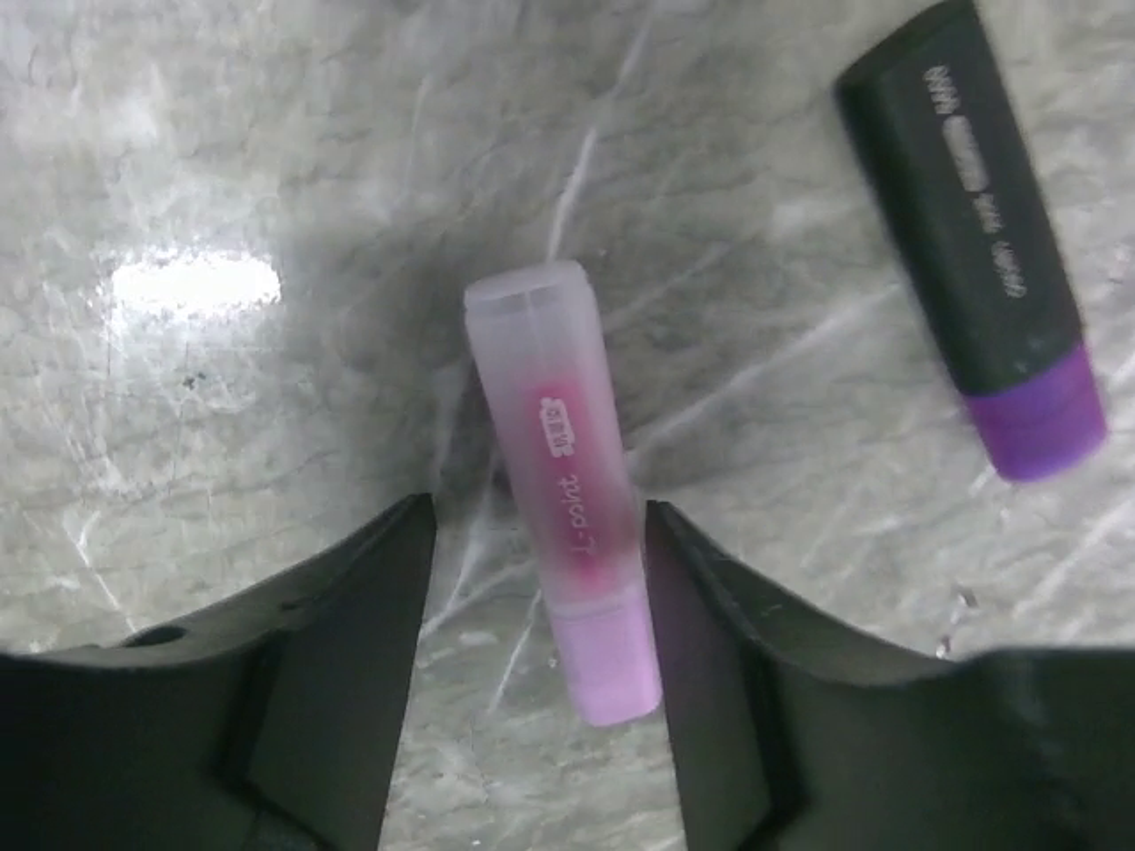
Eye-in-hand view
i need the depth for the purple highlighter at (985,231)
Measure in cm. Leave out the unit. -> 12.5
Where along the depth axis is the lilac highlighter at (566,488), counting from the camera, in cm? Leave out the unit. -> 13.7
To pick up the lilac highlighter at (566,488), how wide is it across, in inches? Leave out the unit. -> 0.9
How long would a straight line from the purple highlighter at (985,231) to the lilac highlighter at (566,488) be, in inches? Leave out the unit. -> 3.6
